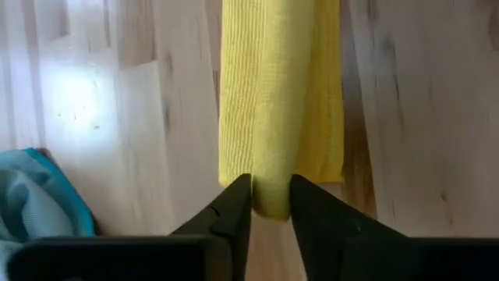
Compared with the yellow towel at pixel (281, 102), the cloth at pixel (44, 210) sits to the left in the photo.
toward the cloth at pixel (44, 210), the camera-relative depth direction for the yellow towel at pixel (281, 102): farther
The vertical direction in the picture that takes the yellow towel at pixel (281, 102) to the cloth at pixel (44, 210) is down.
